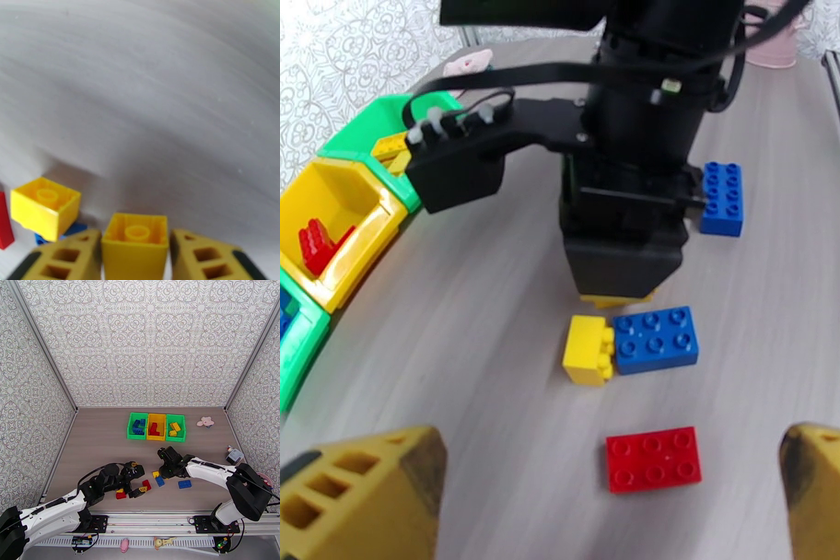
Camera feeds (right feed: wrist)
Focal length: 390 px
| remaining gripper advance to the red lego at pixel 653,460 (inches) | 2.2 |
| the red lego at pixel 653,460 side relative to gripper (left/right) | right |
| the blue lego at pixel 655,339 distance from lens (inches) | 8.5 |
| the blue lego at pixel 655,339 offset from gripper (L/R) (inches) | right 1.1 |
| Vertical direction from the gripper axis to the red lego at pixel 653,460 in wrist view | down |
